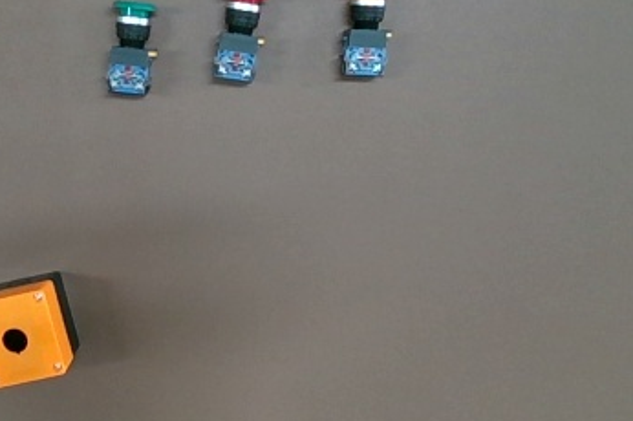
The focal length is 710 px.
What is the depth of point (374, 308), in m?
0.665
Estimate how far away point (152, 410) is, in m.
0.682
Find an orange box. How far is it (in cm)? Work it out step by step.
Position in the image: (19, 321)
Edge pixels: (9, 283), (35, 380)
Size in the image = √((35 - 9)² + (380 - 283)²) = 100 px
Physical size ≈ 8.7 cm
Depth = focal length × physical size / size in the image = 710 × 8.7 / 100 = 61.8 cm
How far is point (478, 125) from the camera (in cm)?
63.6
